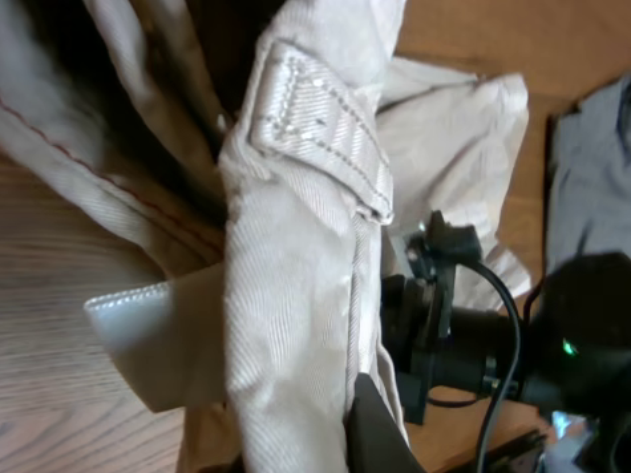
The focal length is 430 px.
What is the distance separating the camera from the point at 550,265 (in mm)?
544

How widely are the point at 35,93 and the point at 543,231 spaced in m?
0.530

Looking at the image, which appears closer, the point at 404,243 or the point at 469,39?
the point at 404,243

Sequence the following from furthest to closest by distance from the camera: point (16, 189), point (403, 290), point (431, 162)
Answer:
point (431, 162)
point (403, 290)
point (16, 189)

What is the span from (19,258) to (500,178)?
1.360ft

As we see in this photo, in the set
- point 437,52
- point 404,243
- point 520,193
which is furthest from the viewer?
point 520,193

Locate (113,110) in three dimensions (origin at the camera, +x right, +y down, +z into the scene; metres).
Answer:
(-0.087, -0.054, 0.187)

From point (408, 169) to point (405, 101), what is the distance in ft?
0.184

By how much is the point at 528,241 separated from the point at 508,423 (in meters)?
0.299

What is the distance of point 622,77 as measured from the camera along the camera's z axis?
515 mm

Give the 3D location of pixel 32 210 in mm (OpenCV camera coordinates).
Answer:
(-148, -14, 229)

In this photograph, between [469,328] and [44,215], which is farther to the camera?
[469,328]

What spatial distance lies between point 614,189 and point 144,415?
626mm

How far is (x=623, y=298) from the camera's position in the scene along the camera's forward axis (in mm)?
210

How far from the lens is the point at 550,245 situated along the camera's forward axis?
0.529 metres

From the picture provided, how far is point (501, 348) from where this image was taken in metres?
0.272

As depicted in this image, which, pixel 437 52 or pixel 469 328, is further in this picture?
pixel 437 52

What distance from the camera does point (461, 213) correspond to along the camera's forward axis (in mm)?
424

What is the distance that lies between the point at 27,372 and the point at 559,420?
0.748 metres

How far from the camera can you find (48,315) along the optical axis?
24.7 centimetres

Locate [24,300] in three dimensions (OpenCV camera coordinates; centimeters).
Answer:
(-15.9, 3.5, 23.8)

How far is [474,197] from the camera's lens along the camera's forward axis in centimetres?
42.9

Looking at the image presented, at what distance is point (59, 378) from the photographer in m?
0.259
